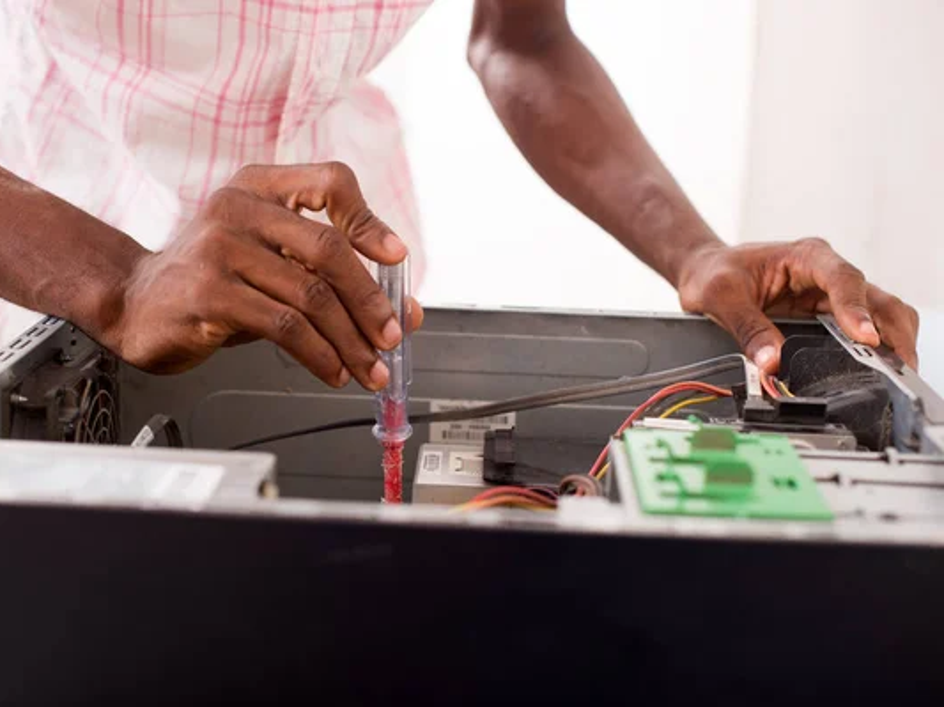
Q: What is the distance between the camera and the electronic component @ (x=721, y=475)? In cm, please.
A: 58.8 centimetres from the camera.
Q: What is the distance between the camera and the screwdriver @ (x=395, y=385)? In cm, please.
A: 78.3 centimetres from the camera.
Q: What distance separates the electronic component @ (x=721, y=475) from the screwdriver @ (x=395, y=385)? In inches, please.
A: My estimate is 9.0 inches.
